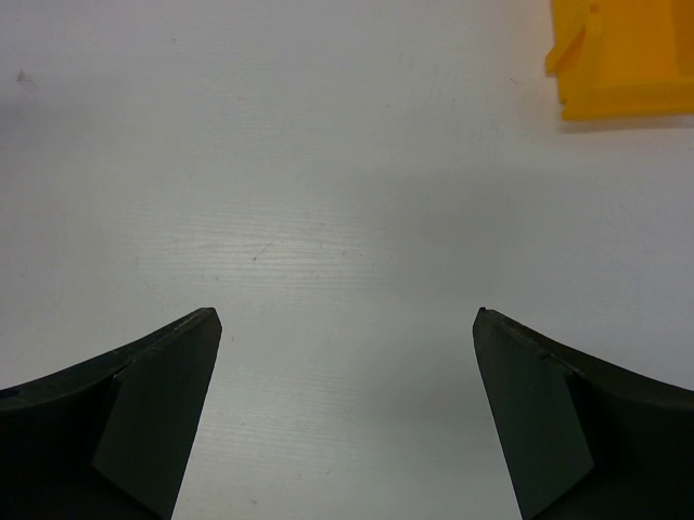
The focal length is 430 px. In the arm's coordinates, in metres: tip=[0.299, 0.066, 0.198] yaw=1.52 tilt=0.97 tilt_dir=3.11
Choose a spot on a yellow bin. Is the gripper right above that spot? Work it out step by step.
Yellow bin: at (620, 60)
Spot straight below the gripper: (356, 311)
Gap right in the picture ~ 0.223 m
Gap up in the picture ~ 0.207 m
Picture right, in the arm's axes = (cos(yaw), sin(yaw)) = (cos(1.52), sin(1.52)) = (0.051, 0.999)
Picture up, in the arm's axes = (-sin(yaw), cos(yaw)) = (-0.999, 0.051)
Move = gap right * picture right + gap up * picture up = 0.223 * (0.051, 0.999) + 0.207 * (-0.999, 0.051) = (-0.195, 0.233) m
Target = tip + move = (0.299, 0.066) + (-0.195, 0.233) = (0.104, 0.299) m
Length of the move = sqrt((-0.195)**2 + 0.233**2) = 0.304 m
Lined up (within 0.02 m)? 0.304 >= 0.02, so no
